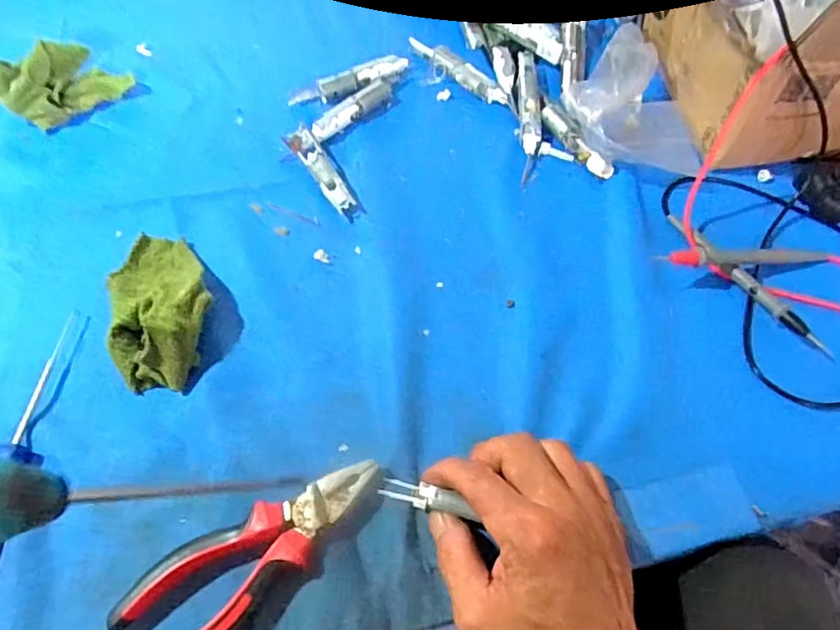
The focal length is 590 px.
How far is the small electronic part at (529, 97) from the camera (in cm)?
53.0
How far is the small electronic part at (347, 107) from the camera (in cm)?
53.1
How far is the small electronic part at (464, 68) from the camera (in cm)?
55.9
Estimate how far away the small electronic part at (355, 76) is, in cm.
55.6
